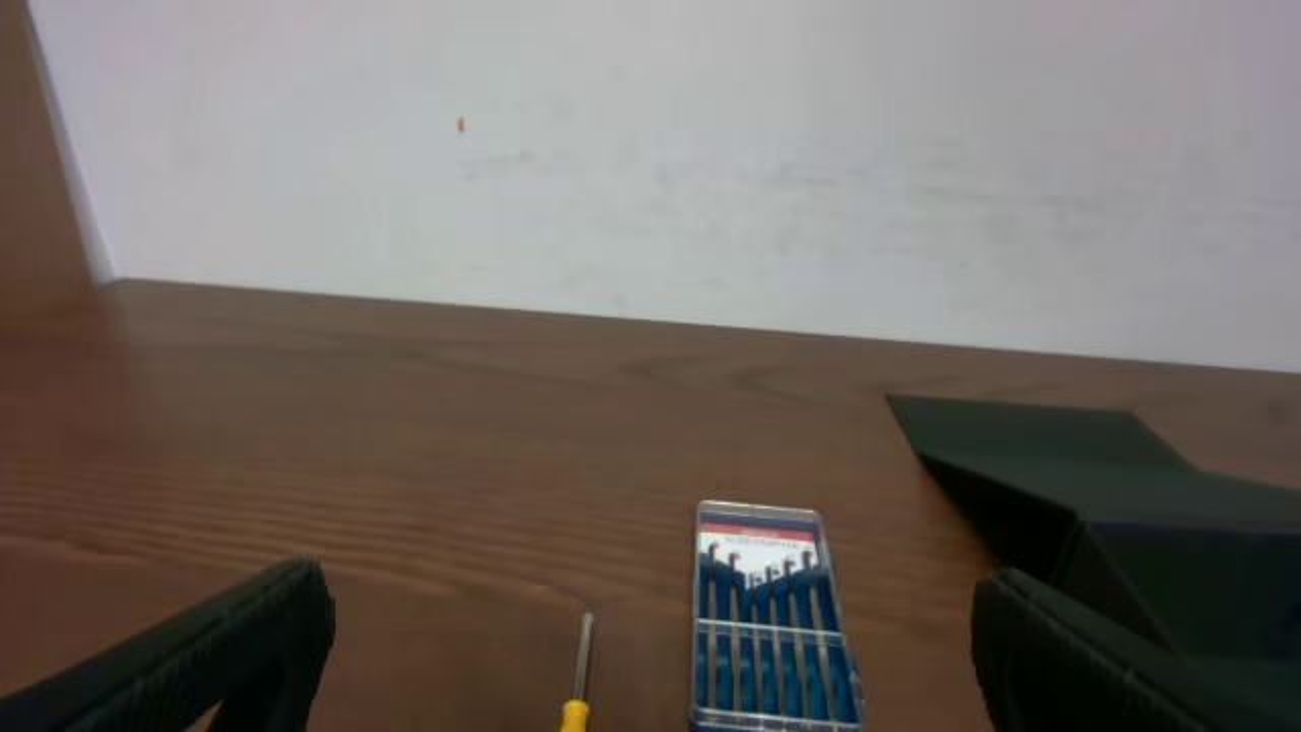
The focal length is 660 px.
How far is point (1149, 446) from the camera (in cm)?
47.7
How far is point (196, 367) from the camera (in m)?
0.513
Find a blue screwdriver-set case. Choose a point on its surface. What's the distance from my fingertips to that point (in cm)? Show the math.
Where the fingertips would meet: pixel (649, 601), depth ≈ 9.5 cm
Blue screwdriver-set case: pixel (775, 672), depth ≈ 28.0 cm
Ahead = object depth − fingertip depth = 28.0 − 9.5 = 18.5 cm
Right of the fingertips ≈ 5.2 cm
Down from the fingertips ≈ 9.6 cm
Straight-line distance = √(ahead² + right² + down²) = √(18.5² + 5.2² + 9.6²) = 21.5 cm
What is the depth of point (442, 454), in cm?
43.0
